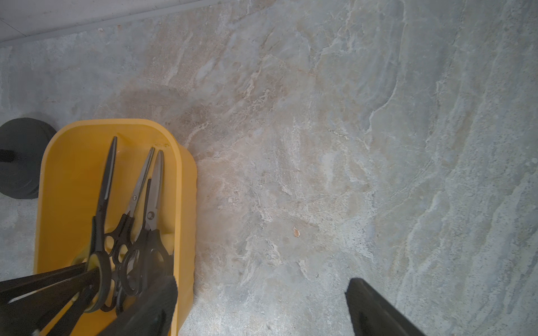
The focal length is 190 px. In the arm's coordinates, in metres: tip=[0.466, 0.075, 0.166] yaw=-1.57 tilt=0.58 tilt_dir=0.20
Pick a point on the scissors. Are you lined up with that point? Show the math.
Scissors: pixel (146, 249)
Spot straight below the gripper: (276, 233)
Gap right in the image ≈ -0.168 m
Gap up in the image ≈ -0.021 m
Image right, in the arm's axes = (cos(yaw), sin(yaw)) = (cos(-1.57), sin(-1.57)) = (0.001, -1.000)
Image up, in the arm's axes = (-sin(yaw), cos(yaw)) = (1.000, 0.001)
Move = gap right · image right + gap up · image up = -0.168 · (0.001, -1.000) + (-0.021) · (1.000, 0.001) = (-0.021, 0.168) m
New position = tip + move = (0.466, 0.075) + (-0.021, 0.168) = (0.445, 0.243) m
Distance to move = √((-0.021)² + 0.168²) = 0.169 m
Lined up (within 0.02 m)? 0.169 ≥ 0.02, so no
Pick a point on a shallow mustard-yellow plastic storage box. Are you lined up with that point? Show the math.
Shallow mustard-yellow plastic storage box: pixel (73, 162)
Spot straight below the gripper: (276, 233)
Gap right in the image ≈ -0.250 m
Gap up in the image ≈ 0.080 m
Image right, in the arm's axes = (cos(yaw), sin(yaw)) = (cos(-1.57), sin(-1.57)) = (0.001, -1.000)
Image up, in the arm's axes = (-sin(yaw), cos(yaw)) = (1.000, 0.001)
Move = gap right · image right + gap up · image up = -0.250 · (0.001, -1.000) + 0.080 · (1.000, 0.001) = (0.080, 0.250) m
New position = tip + move = (0.466, 0.075) + (0.080, 0.250) = (0.546, 0.325) m
Distance to move = √(0.080² + 0.250²) = 0.262 m
Lined up (within 0.02 m)? 0.262 ≥ 0.02, so no
